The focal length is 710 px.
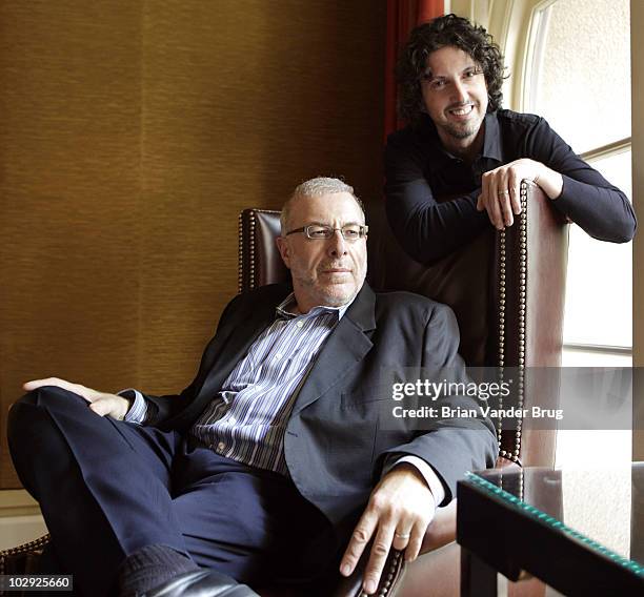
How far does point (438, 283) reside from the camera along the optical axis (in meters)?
1.81

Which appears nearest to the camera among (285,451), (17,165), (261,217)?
(285,451)

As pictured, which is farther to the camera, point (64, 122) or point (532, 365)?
point (64, 122)

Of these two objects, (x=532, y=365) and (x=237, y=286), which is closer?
(x=532, y=365)

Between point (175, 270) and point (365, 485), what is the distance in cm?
166

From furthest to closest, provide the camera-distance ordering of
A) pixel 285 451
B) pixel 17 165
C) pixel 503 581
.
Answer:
1. pixel 17 165
2. pixel 285 451
3. pixel 503 581

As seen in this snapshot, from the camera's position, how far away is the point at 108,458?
4.30 feet

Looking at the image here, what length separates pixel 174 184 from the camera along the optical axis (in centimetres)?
285

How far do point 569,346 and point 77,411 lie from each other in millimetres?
1543

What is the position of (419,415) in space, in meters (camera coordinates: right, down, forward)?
(0.20, 0.25, 1.49)

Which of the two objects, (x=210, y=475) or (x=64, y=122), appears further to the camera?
(x=64, y=122)

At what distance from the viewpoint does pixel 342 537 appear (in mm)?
1282

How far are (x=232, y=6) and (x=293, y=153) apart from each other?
0.64 m

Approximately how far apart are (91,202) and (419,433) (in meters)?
1.81

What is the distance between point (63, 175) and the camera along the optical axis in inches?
107

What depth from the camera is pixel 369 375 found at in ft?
5.11

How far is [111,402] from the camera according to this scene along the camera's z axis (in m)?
1.71

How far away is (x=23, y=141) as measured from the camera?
2697 mm

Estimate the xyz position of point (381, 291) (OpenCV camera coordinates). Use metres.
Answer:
(0.17, -0.02, 2.04)

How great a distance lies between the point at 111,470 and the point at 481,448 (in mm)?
690

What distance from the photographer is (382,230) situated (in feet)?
6.83

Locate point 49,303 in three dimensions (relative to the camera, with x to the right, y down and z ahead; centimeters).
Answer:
(-105, 2, 274)

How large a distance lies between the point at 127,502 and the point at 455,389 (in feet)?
2.30
